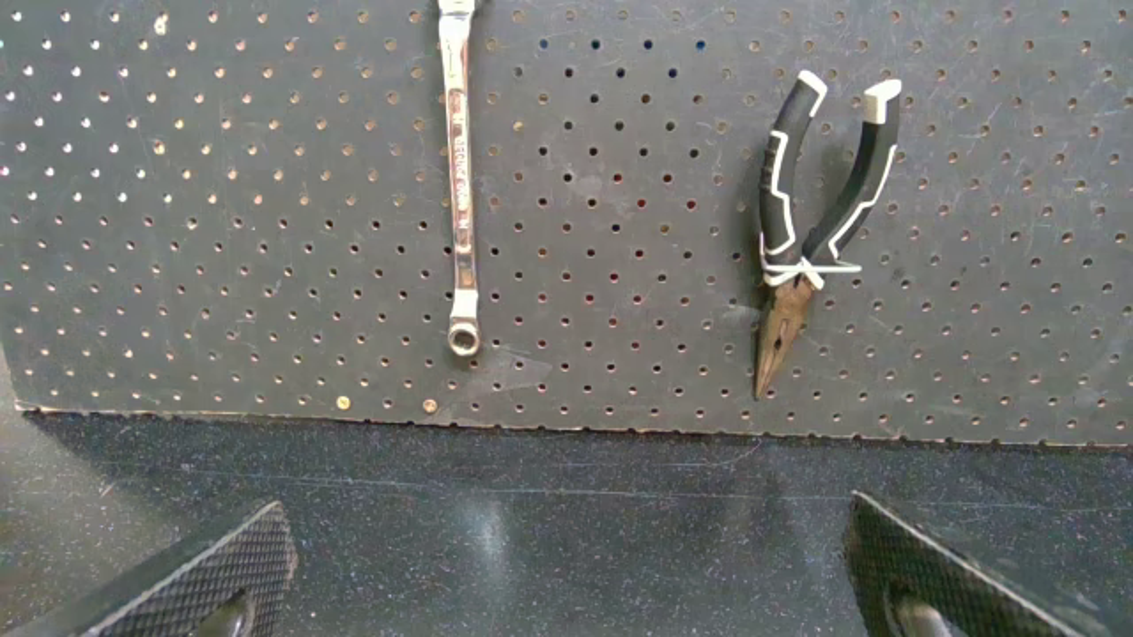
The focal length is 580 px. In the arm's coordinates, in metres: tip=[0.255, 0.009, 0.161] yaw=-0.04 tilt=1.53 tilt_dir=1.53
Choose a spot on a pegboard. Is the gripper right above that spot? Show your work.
Pegboard: pixel (225, 255)
Going straight down, the gripper lands: below the image
Gap right in the image ≈ -0.198 m
Gap up in the image ≈ 0.217 m
Image right, in the arm's axes = (cos(yaw), sin(yaw)) = (cos(-0.04), sin(-0.04)) = (0.999, -0.040)
Image up, in the arm's axes = (-sin(yaw), cos(yaw)) = (0.040, 0.999)
Move = gap right × image right + gap up × image up = -0.198 × (0.999, -0.040) + 0.217 × (0.040, 0.999) = (-0.189, 0.225) m
Target = tip + move = (0.255, 0.009) + (-0.189, 0.225) = (0.066, 0.234) m
Length of the move = √((-0.189)² + 0.225²) = 0.294 m
Lined up (within 0.02 m)? 0.294 ≥ 0.02, so no
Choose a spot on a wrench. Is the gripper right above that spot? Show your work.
Wrench: pixel (466, 310)
Going straight down, the gripper lands: below the image
Gap right in the image ≈ -0.059 m
Gap up in the image ≈ 0.204 m
Image right, in the arm's axes = (cos(yaw), sin(yaw)) = (cos(-0.04), sin(-0.04)) = (0.999, -0.040)
Image up, in the arm's axes = (-sin(yaw), cos(yaw)) = (0.040, 0.999)
Move = gap right × image right + gap up × image up = -0.059 × (0.999, -0.040) + 0.204 × (0.040, 0.999) = (-0.051, 0.206) m
Target = tip + move = (0.255, 0.009) + (-0.051, 0.206) = (0.204, 0.215) m
Length of the move = √((-0.051)² + 0.206²) = 0.212 m
Lined up (within 0.02 m)? 0.212 ≥ 0.02, so no
